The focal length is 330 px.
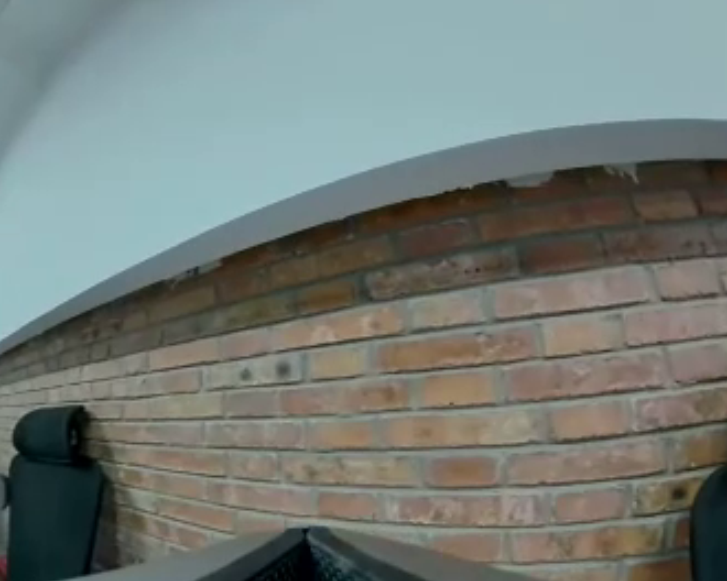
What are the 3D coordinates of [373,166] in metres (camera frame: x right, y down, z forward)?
(0.015, -0.159, 0.430)

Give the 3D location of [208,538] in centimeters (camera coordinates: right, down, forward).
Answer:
(-30.8, 50.2, 50.5)

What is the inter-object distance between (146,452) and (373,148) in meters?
0.780

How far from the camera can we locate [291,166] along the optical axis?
0.473m

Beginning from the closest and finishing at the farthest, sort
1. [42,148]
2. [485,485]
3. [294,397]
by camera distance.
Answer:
[485,485] → [294,397] → [42,148]

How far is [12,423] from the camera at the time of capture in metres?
0.937

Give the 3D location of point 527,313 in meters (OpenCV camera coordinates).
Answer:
(0.232, 0.026, 0.461)

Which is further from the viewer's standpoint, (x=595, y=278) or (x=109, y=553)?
(x=109, y=553)

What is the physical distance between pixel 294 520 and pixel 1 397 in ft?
6.026

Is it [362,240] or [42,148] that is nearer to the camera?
[362,240]

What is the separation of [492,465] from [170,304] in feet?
2.342

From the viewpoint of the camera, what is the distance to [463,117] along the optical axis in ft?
1.345

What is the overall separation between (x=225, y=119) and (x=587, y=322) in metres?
0.657

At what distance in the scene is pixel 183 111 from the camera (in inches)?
24.11

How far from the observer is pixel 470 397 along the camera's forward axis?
45.3cm

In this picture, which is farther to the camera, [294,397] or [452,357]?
[294,397]

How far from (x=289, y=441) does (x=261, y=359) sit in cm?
15.7

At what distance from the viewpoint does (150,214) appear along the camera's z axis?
1.855ft

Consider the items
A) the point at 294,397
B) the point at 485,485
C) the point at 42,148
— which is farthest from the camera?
the point at 42,148

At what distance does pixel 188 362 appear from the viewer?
2.055 feet

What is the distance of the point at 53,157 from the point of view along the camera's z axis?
893mm

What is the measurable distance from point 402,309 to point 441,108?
0.923 feet

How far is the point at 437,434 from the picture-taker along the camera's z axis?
450mm
